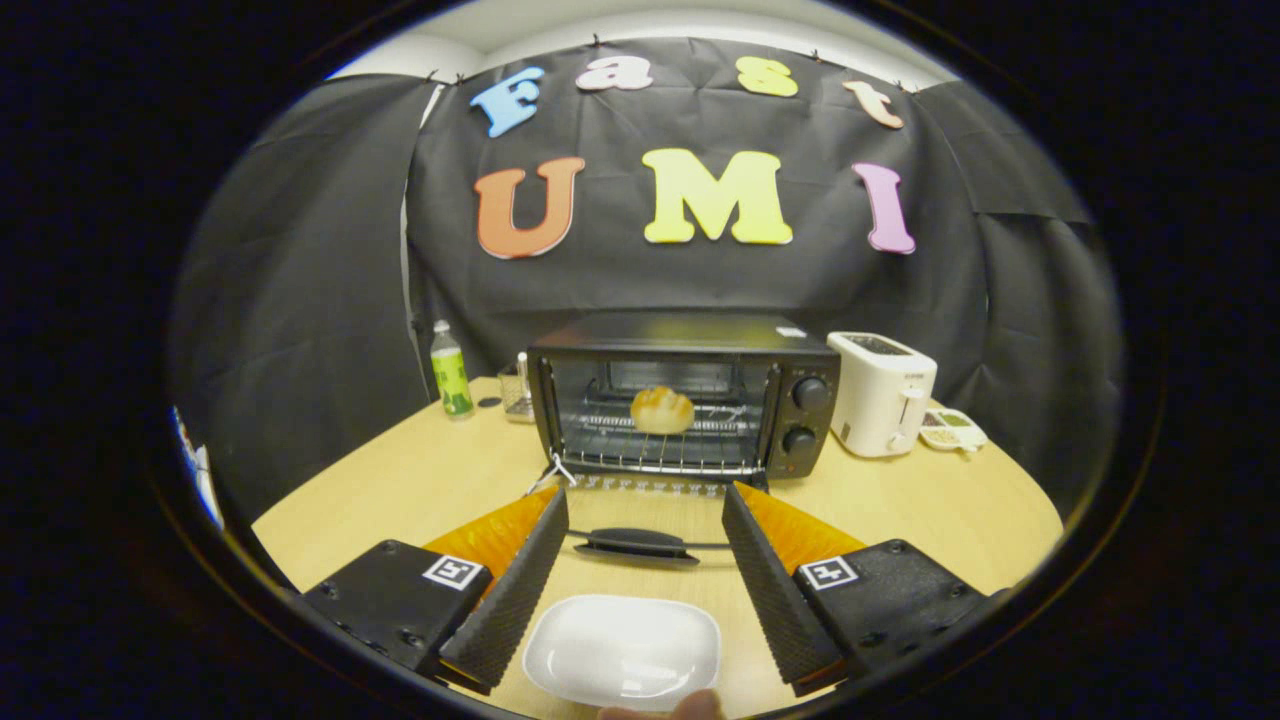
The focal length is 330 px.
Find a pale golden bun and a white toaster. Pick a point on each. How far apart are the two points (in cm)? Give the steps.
Pale golden bun: pixel (660, 406), depth ≈ 35.1 cm
White toaster: pixel (886, 371), depth ≈ 32.6 cm
Gap in the image plane ≈ 28.3 cm
Depth gap = 35.1 - 32.6 = 2.5 cm
Distance = √(gap in the image plane² + depth gap²) = √(28.3² + 2.5²) = 28.4 cm
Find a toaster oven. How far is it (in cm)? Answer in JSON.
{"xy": [744, 363], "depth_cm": 30.0}
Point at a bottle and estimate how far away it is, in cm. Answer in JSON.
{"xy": [446, 353], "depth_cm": 47.9}
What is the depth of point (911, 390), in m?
0.317
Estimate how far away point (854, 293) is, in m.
0.656
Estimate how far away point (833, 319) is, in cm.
68.2
